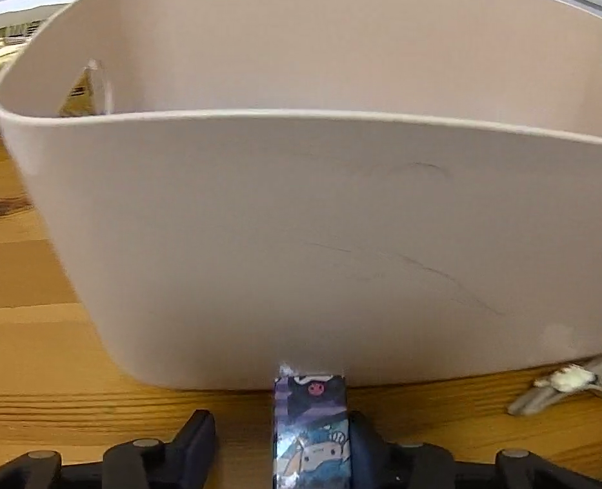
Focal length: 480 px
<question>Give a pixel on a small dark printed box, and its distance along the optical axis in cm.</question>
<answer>(311, 460), 12 cm</answer>
